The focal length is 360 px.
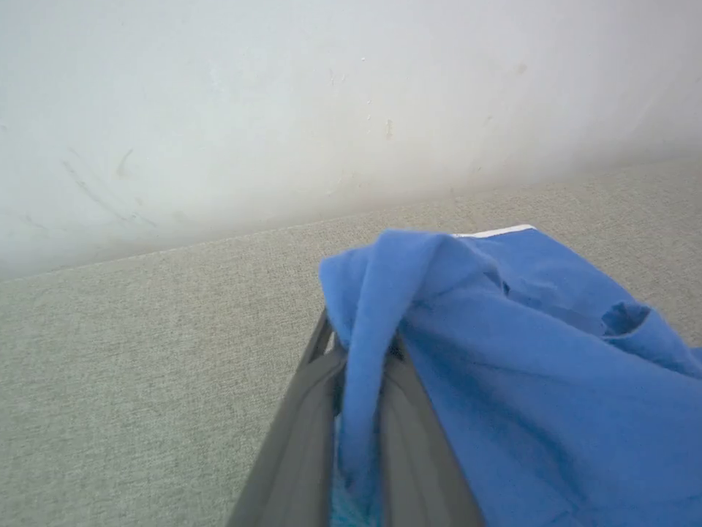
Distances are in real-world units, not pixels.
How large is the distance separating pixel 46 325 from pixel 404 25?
0.298 meters

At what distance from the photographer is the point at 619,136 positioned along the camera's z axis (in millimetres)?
396

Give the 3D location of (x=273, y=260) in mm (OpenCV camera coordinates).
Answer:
(-51, -1, 239)

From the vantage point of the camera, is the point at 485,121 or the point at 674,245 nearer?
the point at 674,245

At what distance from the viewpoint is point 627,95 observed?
13.80 inches

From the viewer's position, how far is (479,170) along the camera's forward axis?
39.4cm

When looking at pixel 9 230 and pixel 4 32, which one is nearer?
pixel 4 32

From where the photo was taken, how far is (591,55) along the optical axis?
1.009 feet

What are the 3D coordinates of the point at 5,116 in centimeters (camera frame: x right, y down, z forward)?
(-24.3, -10.4, 25.3)

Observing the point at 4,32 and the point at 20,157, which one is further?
the point at 20,157

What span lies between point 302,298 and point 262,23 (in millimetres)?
186

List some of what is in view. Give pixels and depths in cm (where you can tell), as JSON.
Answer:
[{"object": "garment", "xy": [561, 380]}, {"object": "white wall", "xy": [268, 110], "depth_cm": 29.2}]

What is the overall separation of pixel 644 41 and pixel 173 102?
1.353 ft

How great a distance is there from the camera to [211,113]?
0.284 meters

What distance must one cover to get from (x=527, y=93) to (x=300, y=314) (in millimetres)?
294

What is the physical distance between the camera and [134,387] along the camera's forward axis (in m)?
0.178

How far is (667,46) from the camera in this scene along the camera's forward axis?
0.316m

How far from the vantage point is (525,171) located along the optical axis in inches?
16.21
